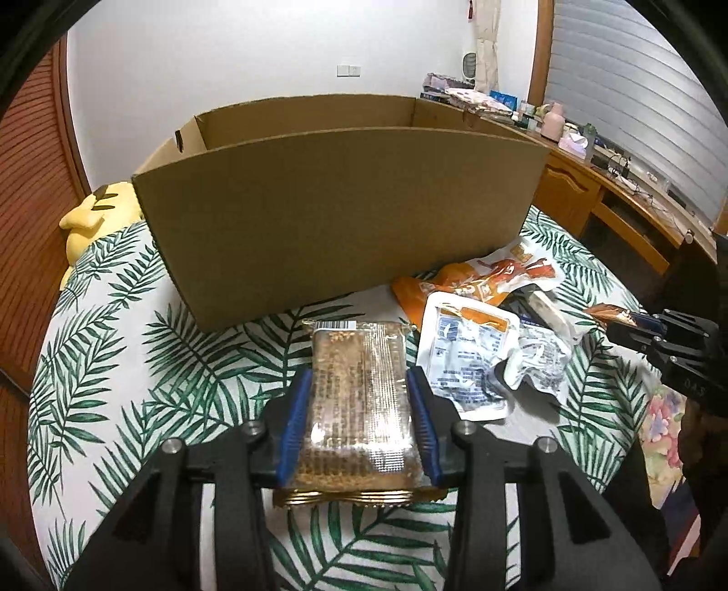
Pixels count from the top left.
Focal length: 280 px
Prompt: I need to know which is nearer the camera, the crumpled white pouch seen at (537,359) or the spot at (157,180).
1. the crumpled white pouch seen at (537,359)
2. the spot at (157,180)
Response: 2. the spot at (157,180)

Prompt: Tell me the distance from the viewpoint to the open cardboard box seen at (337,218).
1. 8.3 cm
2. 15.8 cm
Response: 2. 15.8 cm

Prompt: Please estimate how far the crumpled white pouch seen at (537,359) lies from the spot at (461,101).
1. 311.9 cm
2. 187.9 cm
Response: 2. 187.9 cm

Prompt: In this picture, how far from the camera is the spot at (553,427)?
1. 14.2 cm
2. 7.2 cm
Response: 1. 14.2 cm

